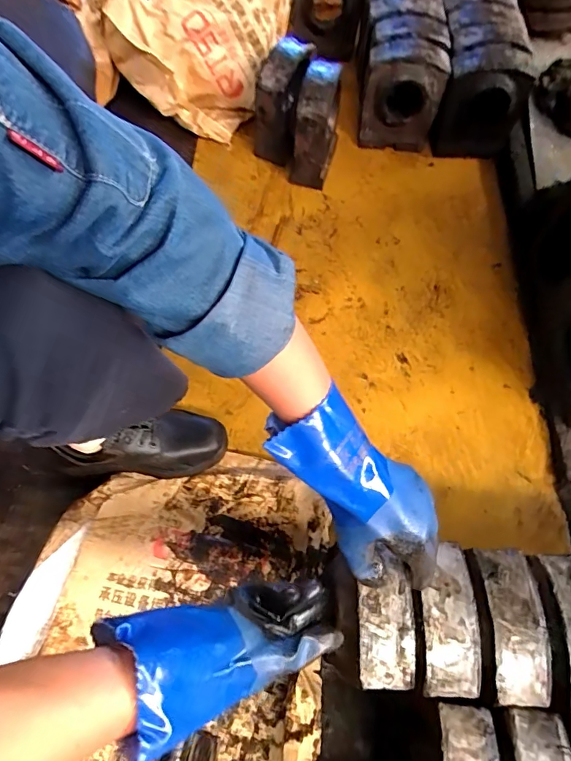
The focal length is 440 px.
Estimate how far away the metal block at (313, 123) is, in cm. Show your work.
Edges: (322, 58), (308, 188)
Physical size ≈ 25.9 cm
Size in the image = √((322 - 308)² + (188 - 58)²) = 131 px
Depth = focal length · physical size / size in the image = 440 · 25.9 / 131 = 87.0 cm
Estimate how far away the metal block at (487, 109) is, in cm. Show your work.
Edges: (433, 155), (532, 76)
Physical size ≈ 25.7 cm
Size in the image = √((532 - 433)² + (155 - 76)²) = 127 px
Depth = focal length · physical size / size in the image = 440 · 25.7 / 127 = 89.0 cm
